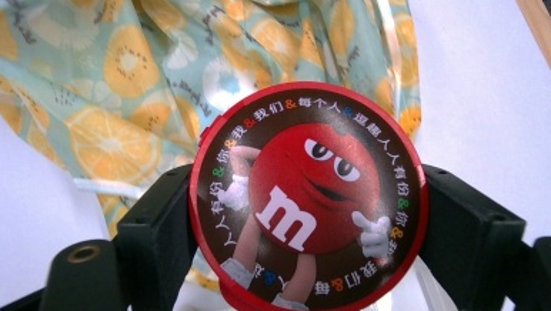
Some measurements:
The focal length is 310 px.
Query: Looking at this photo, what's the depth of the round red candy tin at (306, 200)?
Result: 8.3cm
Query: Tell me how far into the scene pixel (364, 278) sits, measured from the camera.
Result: 8.0cm
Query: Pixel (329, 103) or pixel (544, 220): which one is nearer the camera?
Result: pixel (329, 103)
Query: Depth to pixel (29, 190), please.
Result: 20.6cm
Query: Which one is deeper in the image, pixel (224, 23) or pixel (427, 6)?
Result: pixel (427, 6)
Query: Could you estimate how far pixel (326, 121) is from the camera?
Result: 8.5cm
